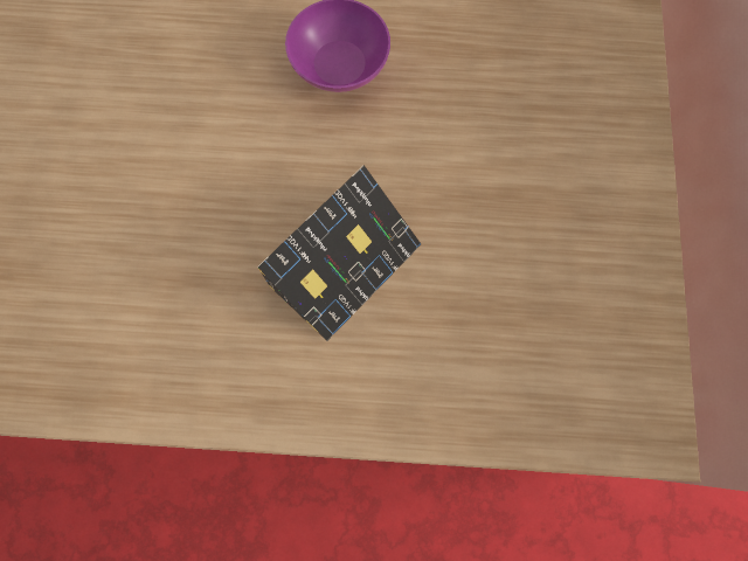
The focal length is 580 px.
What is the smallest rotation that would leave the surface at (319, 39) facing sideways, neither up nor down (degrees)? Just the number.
50
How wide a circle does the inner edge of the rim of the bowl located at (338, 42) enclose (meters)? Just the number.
0.122
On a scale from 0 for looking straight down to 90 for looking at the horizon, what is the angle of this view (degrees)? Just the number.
16
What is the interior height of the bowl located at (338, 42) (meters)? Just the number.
0.040
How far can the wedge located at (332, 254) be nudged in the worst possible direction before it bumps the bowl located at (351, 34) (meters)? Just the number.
0.118
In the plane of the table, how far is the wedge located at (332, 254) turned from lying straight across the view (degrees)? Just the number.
47
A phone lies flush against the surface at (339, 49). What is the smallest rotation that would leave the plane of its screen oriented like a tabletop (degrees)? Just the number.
0
